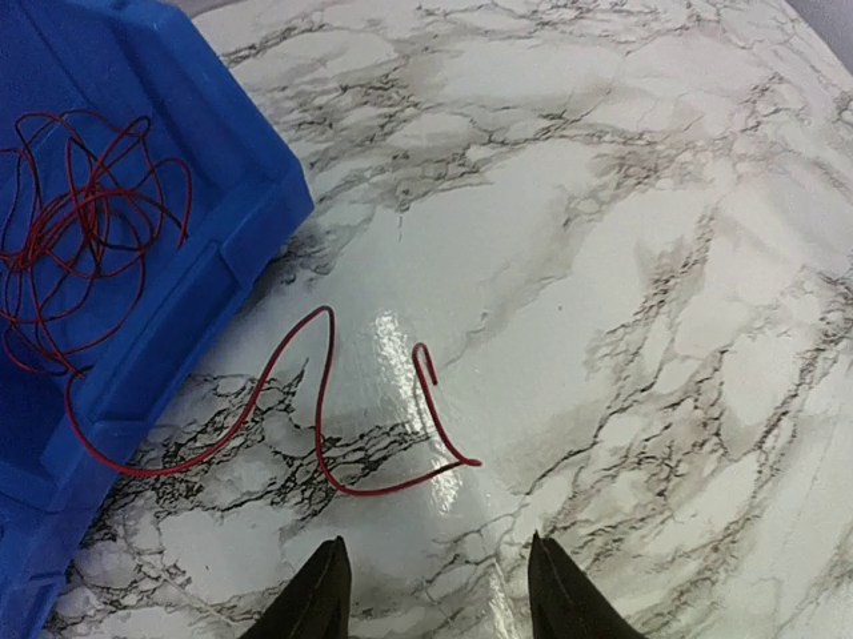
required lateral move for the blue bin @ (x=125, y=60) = left
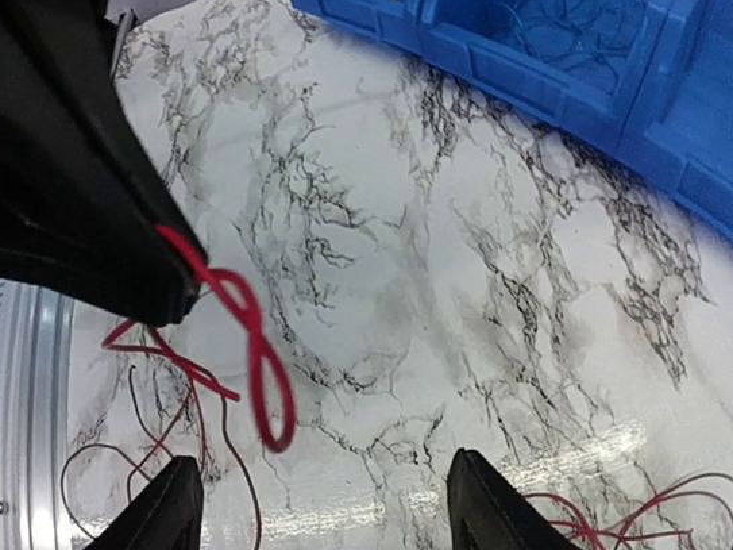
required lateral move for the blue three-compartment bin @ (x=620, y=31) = right
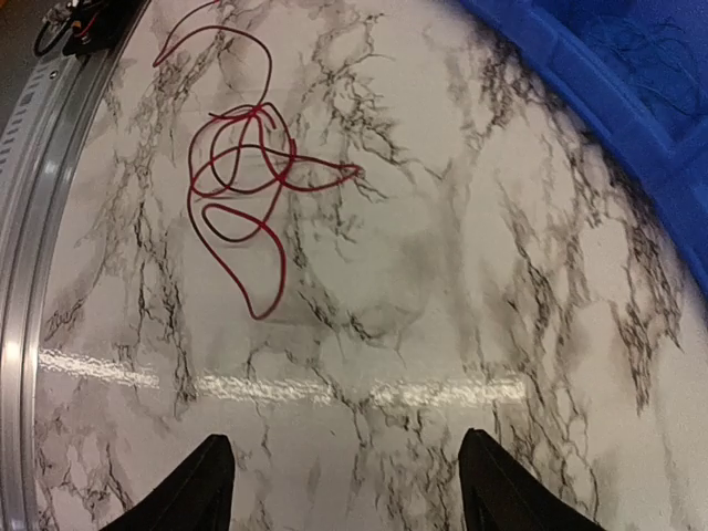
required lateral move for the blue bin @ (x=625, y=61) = right
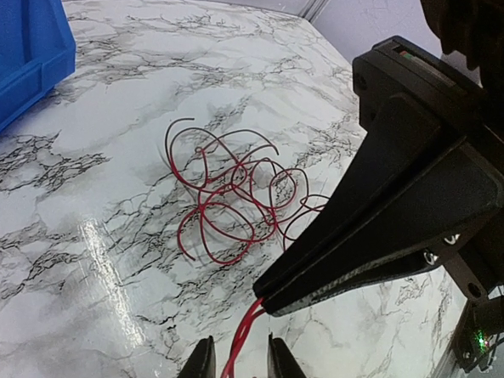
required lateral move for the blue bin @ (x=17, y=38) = left
